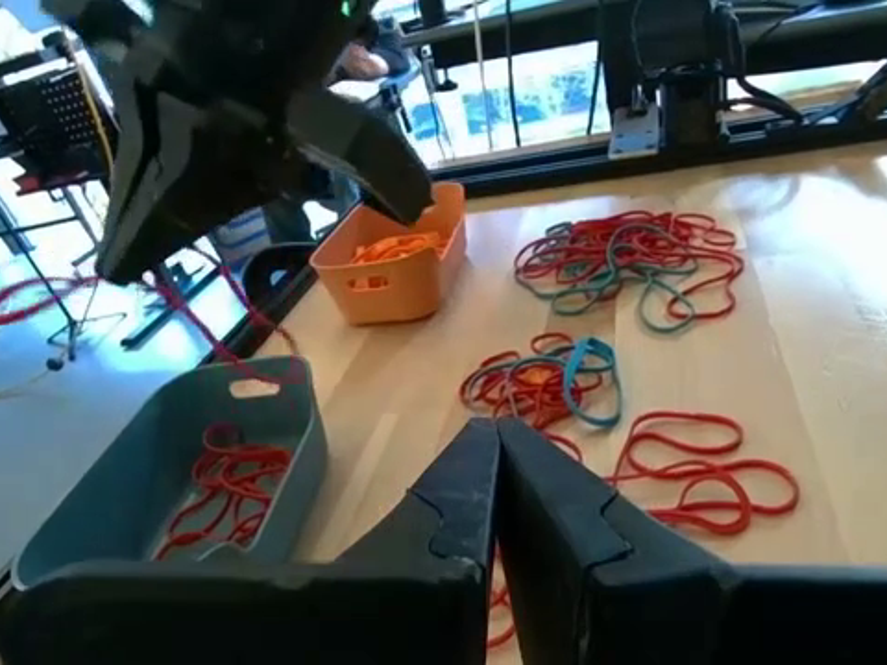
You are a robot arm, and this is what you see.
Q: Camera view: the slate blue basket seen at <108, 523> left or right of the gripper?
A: left
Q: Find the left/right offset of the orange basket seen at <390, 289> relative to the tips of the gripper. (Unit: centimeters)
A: 5.1 cm left
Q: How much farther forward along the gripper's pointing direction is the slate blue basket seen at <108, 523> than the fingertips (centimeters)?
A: 15.9 cm
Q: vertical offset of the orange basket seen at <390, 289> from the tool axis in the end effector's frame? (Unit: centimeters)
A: 6.5 cm down
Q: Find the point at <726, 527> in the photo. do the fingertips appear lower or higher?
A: higher
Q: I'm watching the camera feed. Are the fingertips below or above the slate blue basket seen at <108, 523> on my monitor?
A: above
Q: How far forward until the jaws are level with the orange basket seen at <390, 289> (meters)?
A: 0.344 m
